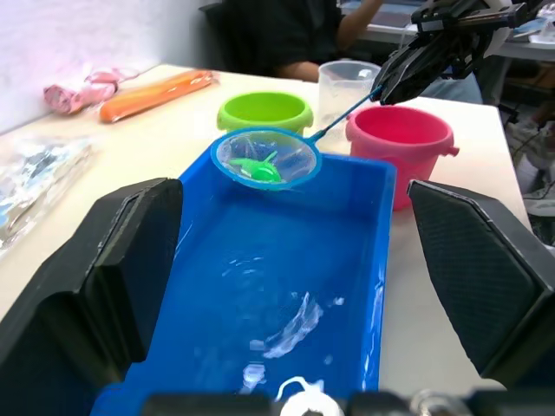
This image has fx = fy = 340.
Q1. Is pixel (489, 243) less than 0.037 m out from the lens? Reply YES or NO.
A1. NO.

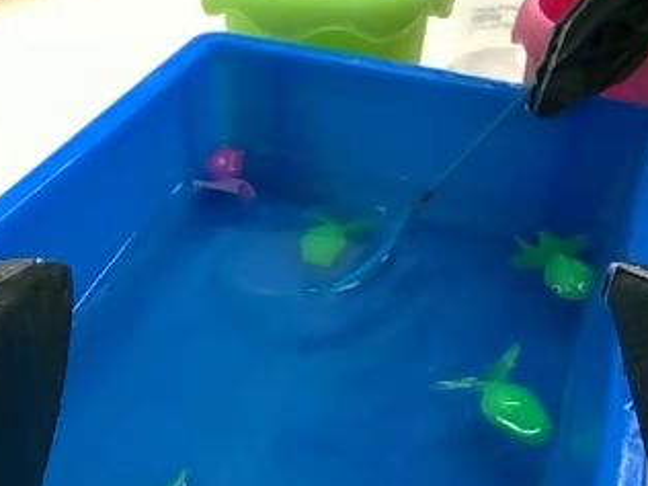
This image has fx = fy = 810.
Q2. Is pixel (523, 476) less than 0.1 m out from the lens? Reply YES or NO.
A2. NO.

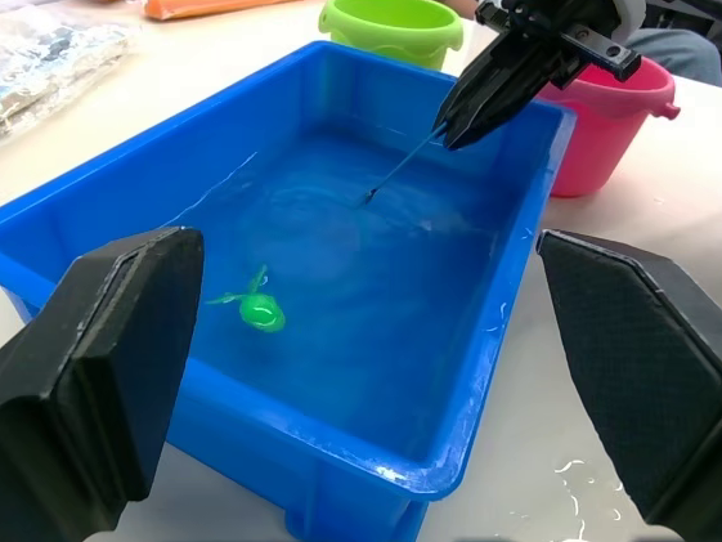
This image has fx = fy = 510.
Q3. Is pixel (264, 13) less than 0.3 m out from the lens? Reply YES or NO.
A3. NO.

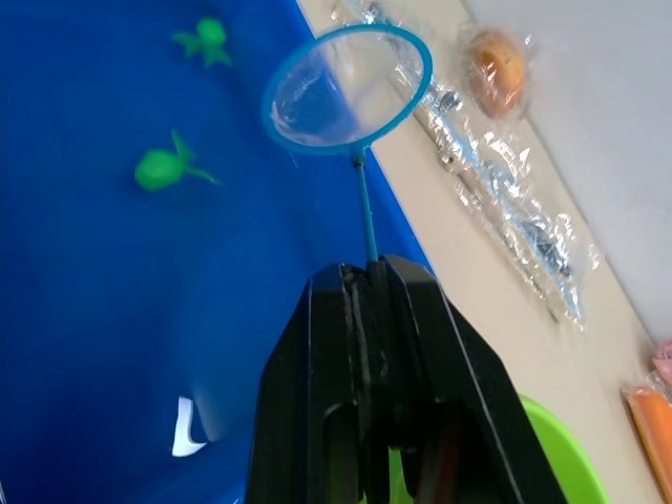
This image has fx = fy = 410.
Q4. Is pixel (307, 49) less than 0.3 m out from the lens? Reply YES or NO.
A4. YES.

